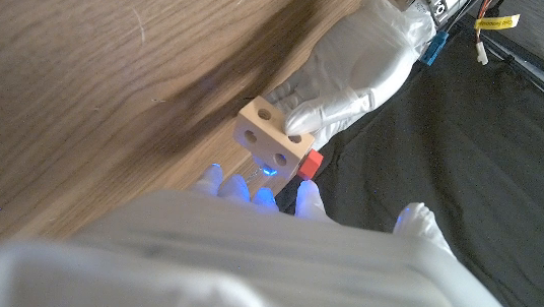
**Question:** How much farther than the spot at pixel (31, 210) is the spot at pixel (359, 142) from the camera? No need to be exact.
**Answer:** 57 cm

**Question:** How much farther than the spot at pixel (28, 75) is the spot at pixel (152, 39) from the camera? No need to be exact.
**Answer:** 3 cm

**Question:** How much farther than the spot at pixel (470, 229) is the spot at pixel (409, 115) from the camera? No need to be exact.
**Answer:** 15 cm

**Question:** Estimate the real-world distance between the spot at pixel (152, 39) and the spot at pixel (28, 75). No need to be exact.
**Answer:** 7 cm

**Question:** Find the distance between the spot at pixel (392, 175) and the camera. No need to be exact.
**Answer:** 71 cm

